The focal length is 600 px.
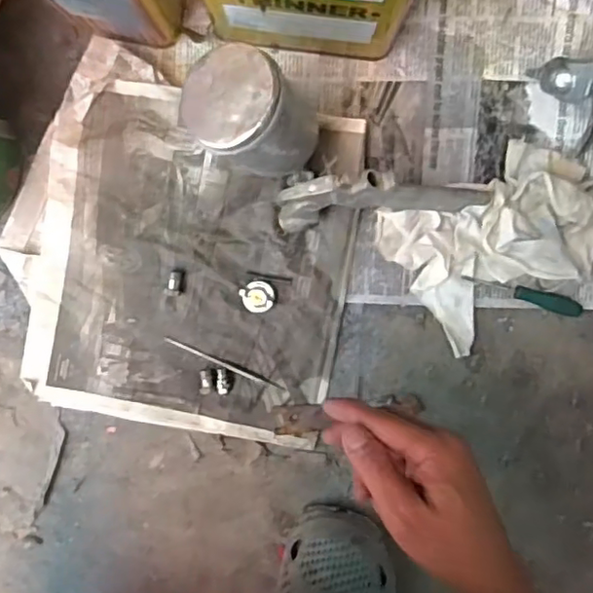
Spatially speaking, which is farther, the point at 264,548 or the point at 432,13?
the point at 264,548

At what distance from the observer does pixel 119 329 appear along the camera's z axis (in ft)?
1.95

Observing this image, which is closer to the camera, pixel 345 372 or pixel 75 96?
pixel 75 96

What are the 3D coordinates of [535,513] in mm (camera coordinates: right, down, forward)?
(233, 214, 610)

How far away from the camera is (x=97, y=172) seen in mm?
564

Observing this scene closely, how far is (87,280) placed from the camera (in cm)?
58.9

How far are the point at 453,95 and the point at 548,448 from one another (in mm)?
349

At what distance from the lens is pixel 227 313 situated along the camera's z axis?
0.59 metres

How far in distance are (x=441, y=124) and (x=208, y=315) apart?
0.29m

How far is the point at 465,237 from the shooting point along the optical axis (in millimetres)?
563

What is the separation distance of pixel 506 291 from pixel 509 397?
0.337 ft

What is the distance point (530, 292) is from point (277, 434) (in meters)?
0.28

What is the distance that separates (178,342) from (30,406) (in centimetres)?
17.4

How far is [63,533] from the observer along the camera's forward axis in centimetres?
61.8

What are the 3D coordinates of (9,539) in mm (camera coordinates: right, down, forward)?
(-307, 259, 619)

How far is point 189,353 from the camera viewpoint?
598mm

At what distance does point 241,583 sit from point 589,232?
1.596 feet

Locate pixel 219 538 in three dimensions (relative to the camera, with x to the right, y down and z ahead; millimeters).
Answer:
(-82, 252, 620)

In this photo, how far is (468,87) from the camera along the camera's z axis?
1.849 feet

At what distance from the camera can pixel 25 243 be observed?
0.57 m
